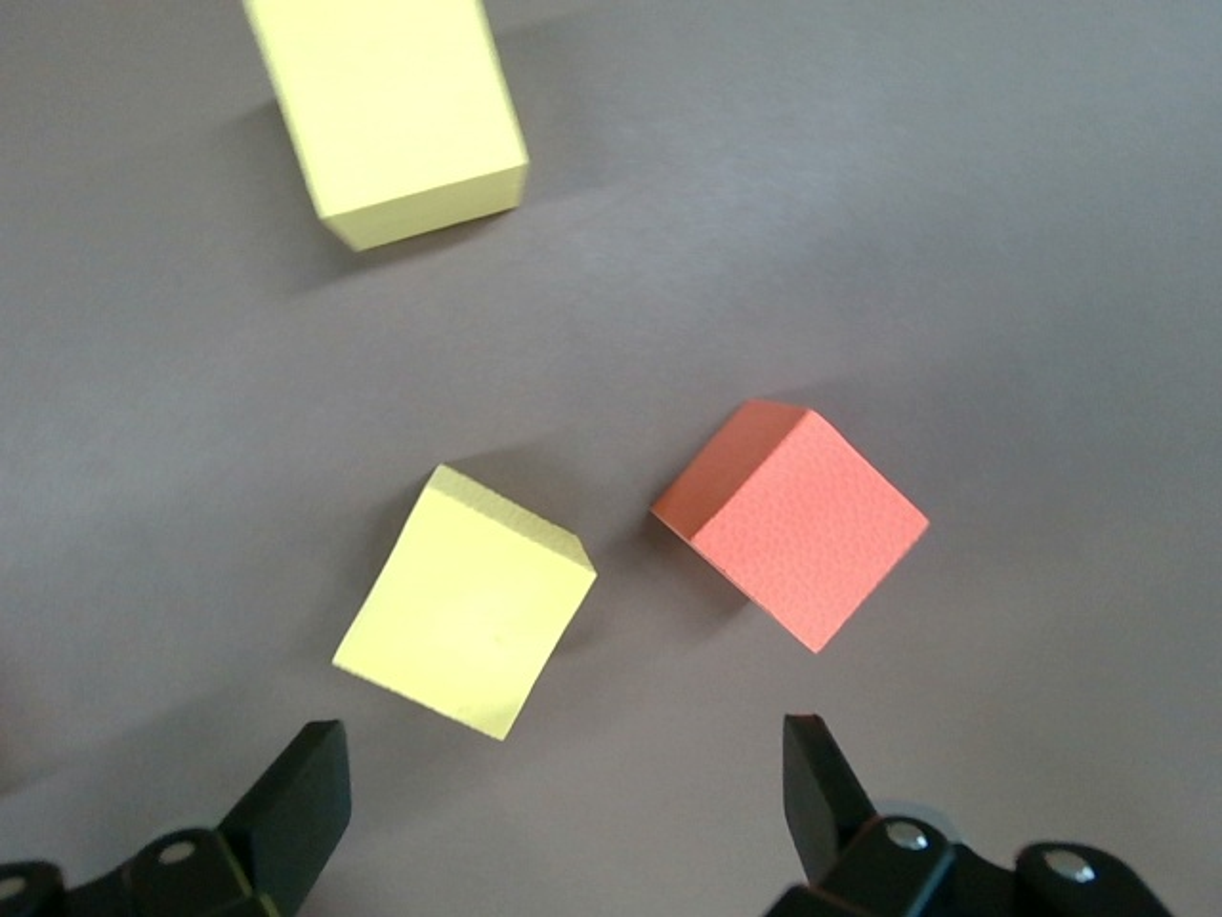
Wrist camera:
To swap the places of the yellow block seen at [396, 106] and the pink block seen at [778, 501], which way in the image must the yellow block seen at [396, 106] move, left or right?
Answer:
right
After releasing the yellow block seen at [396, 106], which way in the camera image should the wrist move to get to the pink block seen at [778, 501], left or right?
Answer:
right
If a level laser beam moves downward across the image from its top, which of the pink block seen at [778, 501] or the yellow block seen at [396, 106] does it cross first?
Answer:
the yellow block
